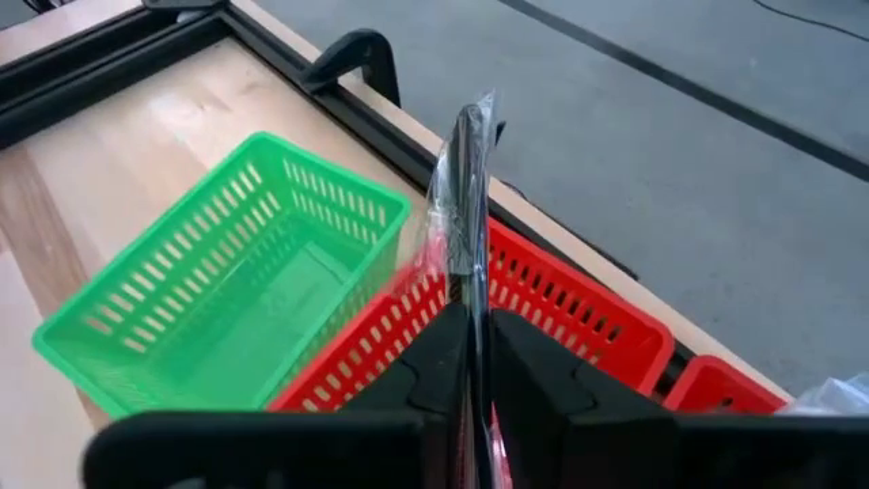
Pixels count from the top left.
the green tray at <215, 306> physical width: 154 mm
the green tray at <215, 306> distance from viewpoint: 264 mm
